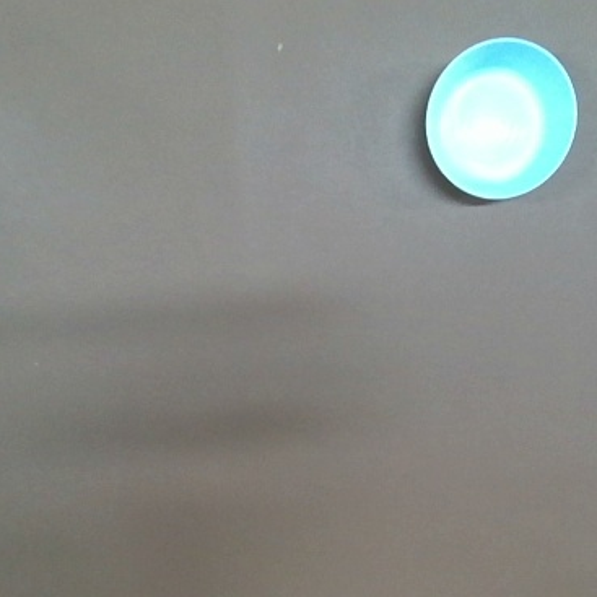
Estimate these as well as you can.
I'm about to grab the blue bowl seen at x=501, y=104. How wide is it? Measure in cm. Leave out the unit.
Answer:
12.0
